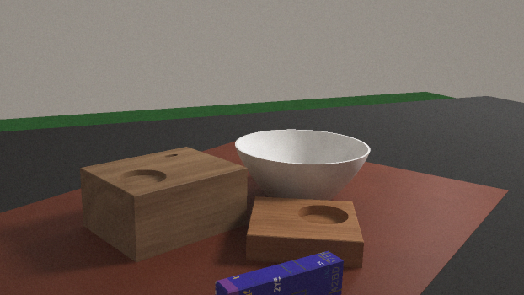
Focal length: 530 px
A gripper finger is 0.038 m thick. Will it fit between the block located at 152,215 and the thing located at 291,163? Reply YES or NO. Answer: NO
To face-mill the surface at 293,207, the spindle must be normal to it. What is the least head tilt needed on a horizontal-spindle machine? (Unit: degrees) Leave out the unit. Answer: 89
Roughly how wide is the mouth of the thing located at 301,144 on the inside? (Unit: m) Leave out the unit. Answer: 0.111
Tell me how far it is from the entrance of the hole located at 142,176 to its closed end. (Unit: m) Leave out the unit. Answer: 0.004
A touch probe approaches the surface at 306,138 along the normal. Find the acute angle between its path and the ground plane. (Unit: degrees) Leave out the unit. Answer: 24
